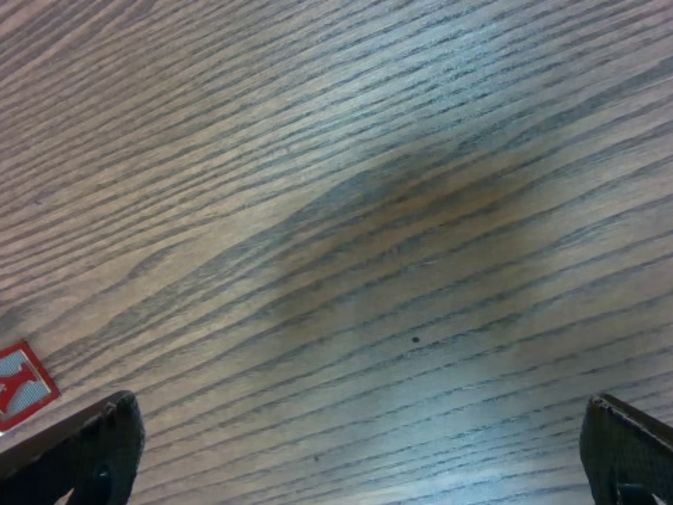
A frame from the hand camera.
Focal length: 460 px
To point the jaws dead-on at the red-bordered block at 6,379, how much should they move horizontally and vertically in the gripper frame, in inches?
Move the gripper 5.6 in to the left and 2.0 in down.
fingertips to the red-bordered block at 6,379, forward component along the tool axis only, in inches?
Estimated 2.8 in.
